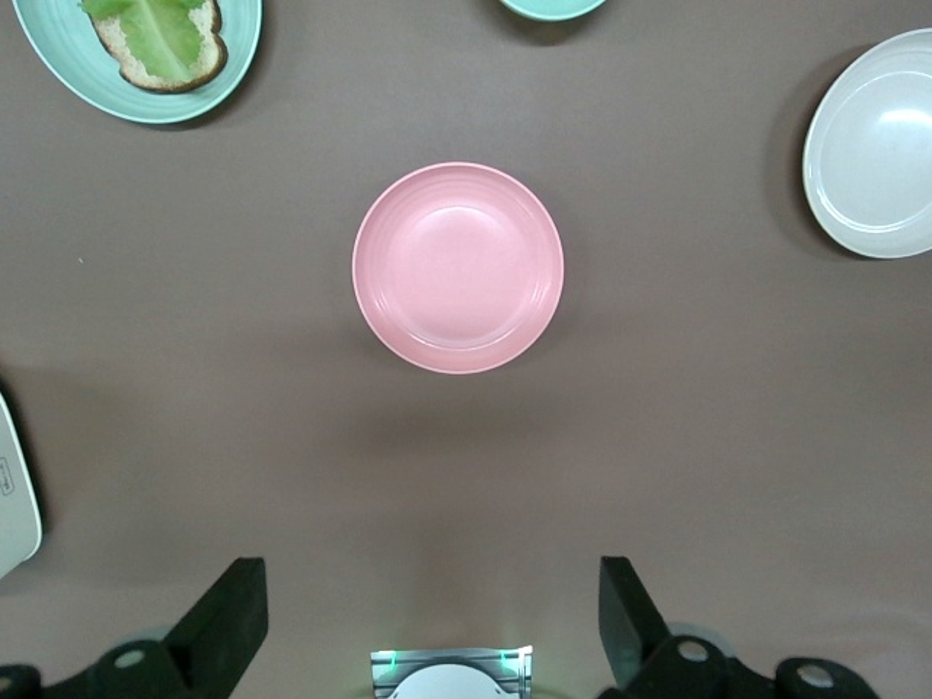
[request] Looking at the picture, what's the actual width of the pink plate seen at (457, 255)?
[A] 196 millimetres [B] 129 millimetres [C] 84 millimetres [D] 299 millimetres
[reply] A
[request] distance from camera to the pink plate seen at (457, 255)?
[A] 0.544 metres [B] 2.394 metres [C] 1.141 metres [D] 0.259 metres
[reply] A
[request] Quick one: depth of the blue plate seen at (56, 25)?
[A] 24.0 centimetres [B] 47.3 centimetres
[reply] B
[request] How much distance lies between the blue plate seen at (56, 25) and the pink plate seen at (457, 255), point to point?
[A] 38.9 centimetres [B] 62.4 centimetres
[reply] A
